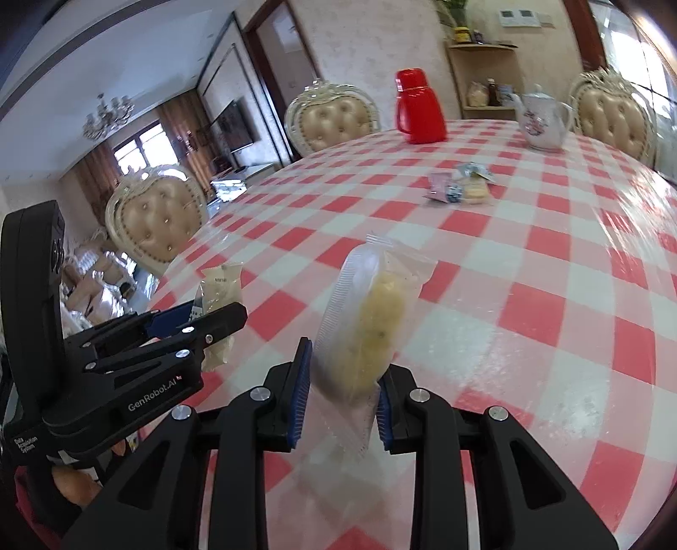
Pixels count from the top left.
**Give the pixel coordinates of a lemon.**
no lemon in view

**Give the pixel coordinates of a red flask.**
<419, 108>

